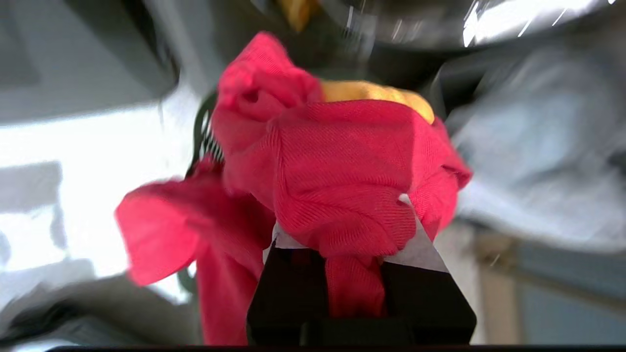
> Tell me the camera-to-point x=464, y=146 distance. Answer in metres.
0.491
